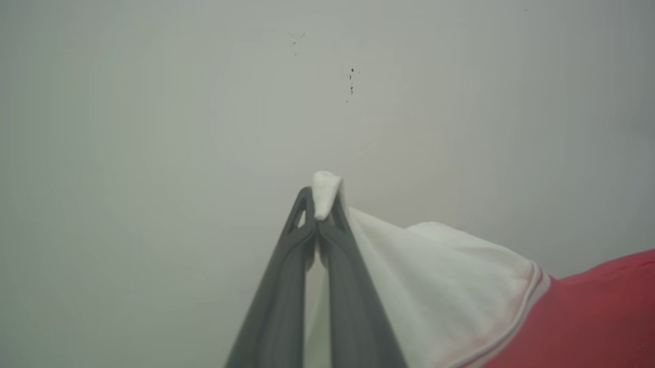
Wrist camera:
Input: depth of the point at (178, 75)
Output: 40.1 centimetres
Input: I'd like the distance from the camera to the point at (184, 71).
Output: 40.3 centimetres
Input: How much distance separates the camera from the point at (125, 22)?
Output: 37.8 centimetres
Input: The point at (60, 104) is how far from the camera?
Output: 37.5 centimetres
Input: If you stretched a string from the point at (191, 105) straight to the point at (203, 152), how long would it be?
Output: 7.9 centimetres
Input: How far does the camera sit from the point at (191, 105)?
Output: 40.9 centimetres
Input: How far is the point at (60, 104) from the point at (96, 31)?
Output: 12.6 centimetres
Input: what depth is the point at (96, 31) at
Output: 37.2 centimetres
